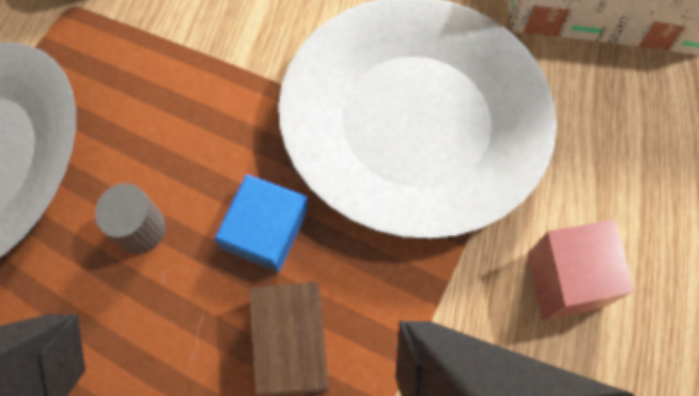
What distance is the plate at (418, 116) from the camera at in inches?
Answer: 12.7 inches
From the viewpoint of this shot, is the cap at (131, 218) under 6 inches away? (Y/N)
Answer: N
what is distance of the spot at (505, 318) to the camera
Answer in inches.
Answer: 11.2 inches
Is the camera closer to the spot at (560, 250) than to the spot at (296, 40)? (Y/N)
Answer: Y
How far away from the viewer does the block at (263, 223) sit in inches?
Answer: 11.2 inches
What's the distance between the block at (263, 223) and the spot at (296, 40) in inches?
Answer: 5.0 inches
